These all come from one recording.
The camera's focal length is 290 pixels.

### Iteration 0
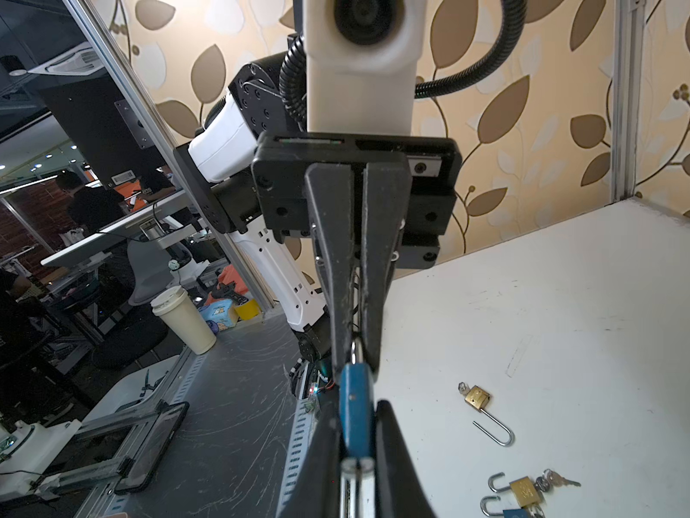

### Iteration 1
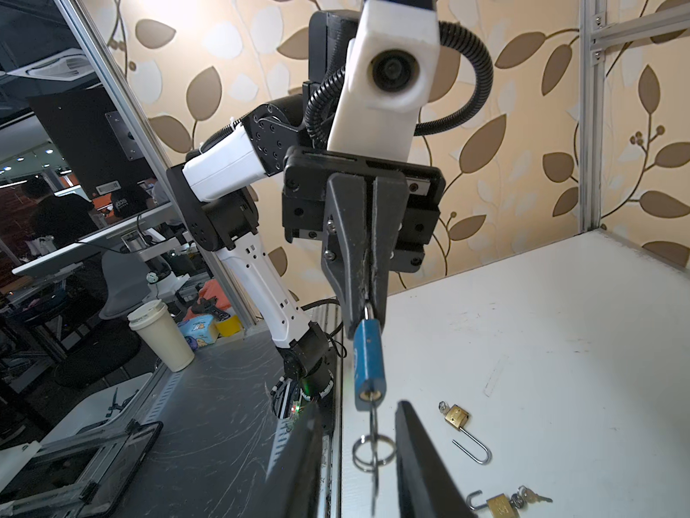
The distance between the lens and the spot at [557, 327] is 53.5 centimetres.
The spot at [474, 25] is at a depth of 61.0 centimetres.
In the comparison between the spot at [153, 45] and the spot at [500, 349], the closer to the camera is the spot at [500, 349].
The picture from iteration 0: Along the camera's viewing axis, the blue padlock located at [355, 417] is 8.3 centimetres out.
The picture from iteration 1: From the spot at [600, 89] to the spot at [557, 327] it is 53.1 centimetres.
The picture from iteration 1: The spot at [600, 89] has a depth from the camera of 63.0 centimetres.
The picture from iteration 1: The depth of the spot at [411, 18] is 10.8 centimetres.
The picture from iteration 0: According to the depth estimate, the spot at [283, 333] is 79.9 centimetres from the camera.
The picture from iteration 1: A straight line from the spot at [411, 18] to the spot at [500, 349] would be 56.8 centimetres long.
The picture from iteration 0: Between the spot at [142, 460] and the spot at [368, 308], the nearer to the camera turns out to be the spot at [368, 308].
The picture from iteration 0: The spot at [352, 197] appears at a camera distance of 12.1 centimetres.
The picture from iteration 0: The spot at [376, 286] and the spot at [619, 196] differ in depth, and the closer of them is the spot at [376, 286].
